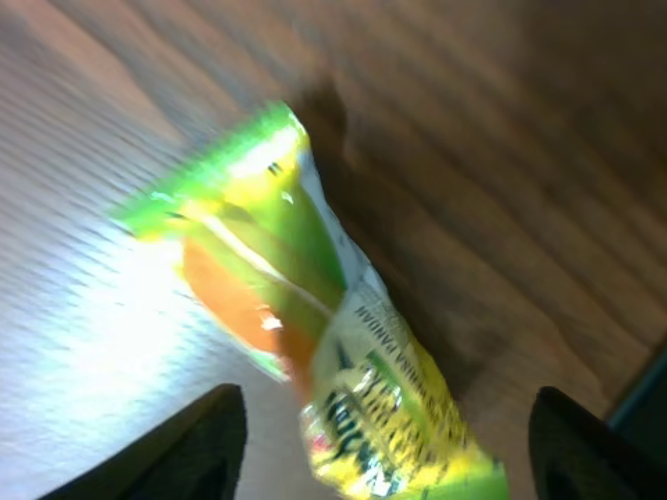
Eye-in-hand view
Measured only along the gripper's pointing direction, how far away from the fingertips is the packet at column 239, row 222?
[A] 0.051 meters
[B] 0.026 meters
B
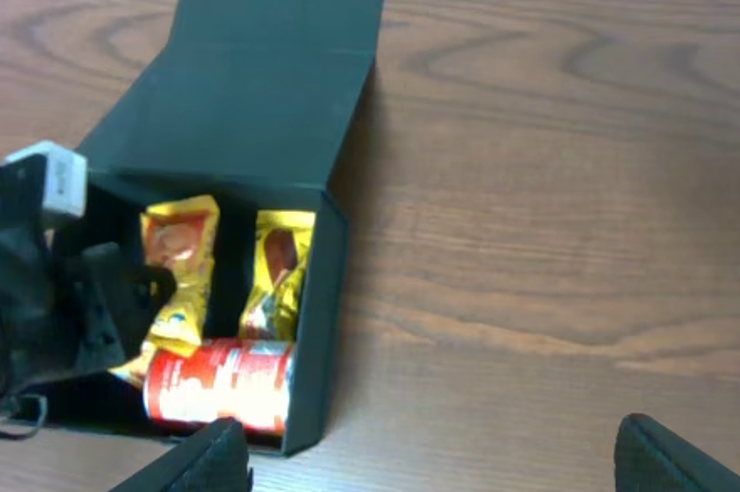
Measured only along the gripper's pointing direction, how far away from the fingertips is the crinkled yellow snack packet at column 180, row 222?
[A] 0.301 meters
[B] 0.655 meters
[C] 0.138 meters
A
